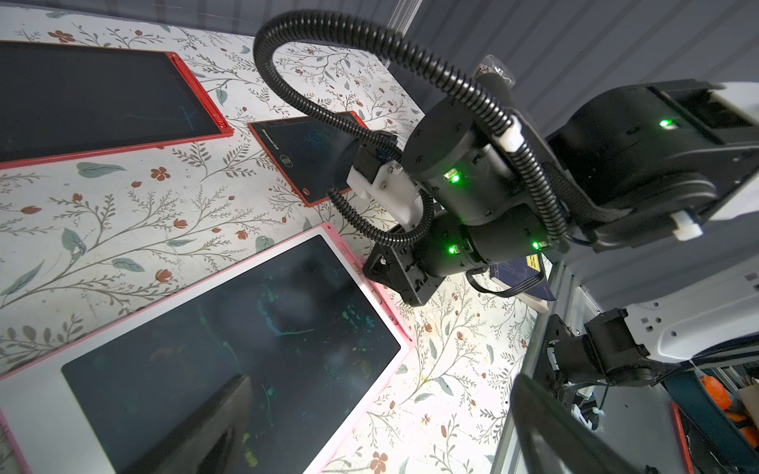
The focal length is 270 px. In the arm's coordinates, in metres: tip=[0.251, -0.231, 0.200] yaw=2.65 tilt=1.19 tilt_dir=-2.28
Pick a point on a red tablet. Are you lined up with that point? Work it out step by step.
Red tablet: at (88, 101)
Where the gripper would land if lowered straight down: (275, 429)
Error right in the image ≈ -0.251 m
Error up in the image ≈ 0.256 m
Image right, in the arm's axes = (cos(yaw), sin(yaw)) = (cos(2.65), sin(2.65)) = (-0.882, 0.472)
Image up, in the arm's axes = (-sin(yaw), cos(yaw)) = (-0.472, -0.882)
Move = error right × image right + error up × image up = -0.251 × (-0.882, 0.472) + 0.256 × (-0.472, -0.882) = (0.101, -0.344) m
New position = tip + move = (0.251, -0.231) + (0.101, -0.344) = (0.352, -0.575) m
Length of the move = √(0.101² + (-0.344)²) = 0.359 m
Lined up (within 0.02 m)? 0.359 ≥ 0.02, so no
